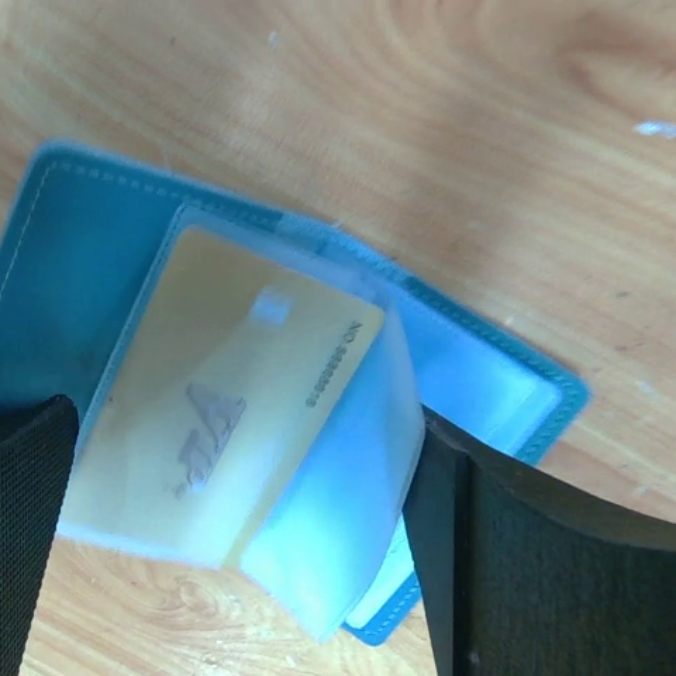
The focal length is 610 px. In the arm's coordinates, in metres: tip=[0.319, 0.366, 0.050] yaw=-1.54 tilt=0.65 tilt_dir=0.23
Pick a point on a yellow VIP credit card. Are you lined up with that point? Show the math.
Yellow VIP credit card: pixel (252, 338)
Where the gripper would land if it went straight down: (233, 413)
Offset right in the picture ≈ 0.007 m
Offset up in the picture ≈ 0.021 m
Picture right, in the arm's axes = (cos(yaw), sin(yaw)) = (cos(-1.54), sin(-1.54)) = (0.031, -1.000)
Picture up, in the arm's axes = (-sin(yaw), cos(yaw)) = (1.000, 0.031)
Move = offset right · picture right + offset up · picture up = 0.007 · (0.031, -1.000) + 0.021 · (1.000, 0.031) = (0.021, -0.006) m
Target = tip + move = (0.319, 0.366) + (0.021, -0.006) = (0.340, 0.360) m
Length of the move = √(0.021² + (-0.006)²) = 0.022 m
Lined up (within 0.02 m)? 0.022 ≥ 0.02, so no
